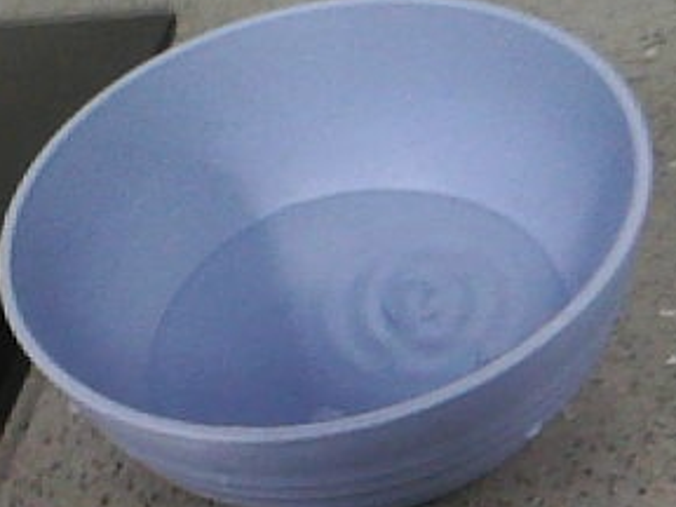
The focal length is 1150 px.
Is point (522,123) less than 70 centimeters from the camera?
yes
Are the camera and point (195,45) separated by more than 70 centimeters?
no
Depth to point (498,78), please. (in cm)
approx. 29.9 centimeters
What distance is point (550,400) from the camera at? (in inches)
approx. 9.1 inches
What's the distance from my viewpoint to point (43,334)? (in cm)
approx. 25.0 centimeters
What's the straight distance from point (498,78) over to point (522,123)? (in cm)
approx. 1.3 centimeters
